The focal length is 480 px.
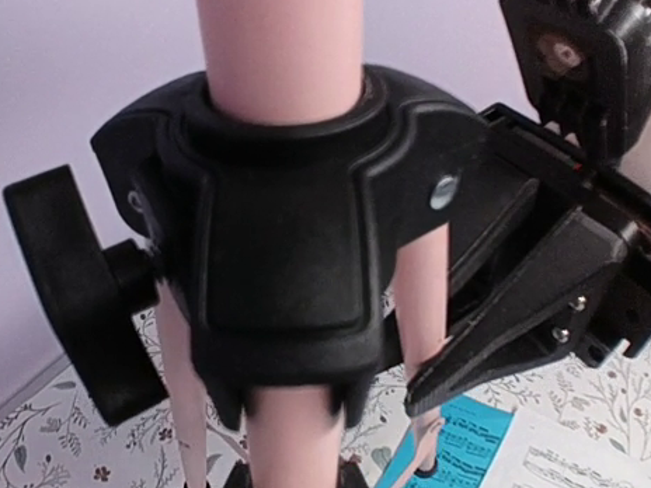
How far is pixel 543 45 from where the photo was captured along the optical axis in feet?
0.331

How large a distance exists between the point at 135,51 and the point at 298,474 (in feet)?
1.821

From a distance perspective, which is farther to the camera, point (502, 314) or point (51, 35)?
point (51, 35)

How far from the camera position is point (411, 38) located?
2.228 ft

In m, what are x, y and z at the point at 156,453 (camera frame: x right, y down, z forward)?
(-0.155, 0.197, 0.398)

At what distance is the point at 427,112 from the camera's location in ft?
0.207

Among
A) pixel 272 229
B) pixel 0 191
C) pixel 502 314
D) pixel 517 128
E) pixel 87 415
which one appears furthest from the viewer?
pixel 87 415

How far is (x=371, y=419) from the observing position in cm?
43.8

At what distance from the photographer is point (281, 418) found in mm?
56

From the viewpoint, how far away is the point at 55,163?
17.66 inches

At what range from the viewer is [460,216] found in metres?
0.148

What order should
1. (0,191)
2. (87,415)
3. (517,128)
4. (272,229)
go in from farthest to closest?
1. (87,415)
2. (0,191)
3. (517,128)
4. (272,229)

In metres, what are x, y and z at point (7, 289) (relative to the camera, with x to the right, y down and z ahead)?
(-0.334, 0.049, 0.426)

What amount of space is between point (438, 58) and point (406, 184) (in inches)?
27.25

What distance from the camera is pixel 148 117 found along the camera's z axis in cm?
6.5

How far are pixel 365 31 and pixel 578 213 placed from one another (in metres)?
0.667

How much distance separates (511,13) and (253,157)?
3.34 inches

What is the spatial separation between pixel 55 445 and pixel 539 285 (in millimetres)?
461

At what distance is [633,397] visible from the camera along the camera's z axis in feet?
1.428

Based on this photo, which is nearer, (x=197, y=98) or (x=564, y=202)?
(x=197, y=98)

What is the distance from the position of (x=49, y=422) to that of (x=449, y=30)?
0.723 m

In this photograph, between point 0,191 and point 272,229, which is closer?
point 272,229

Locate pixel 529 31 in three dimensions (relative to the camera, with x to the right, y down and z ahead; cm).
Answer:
(5.0, -5.1, 10.1)
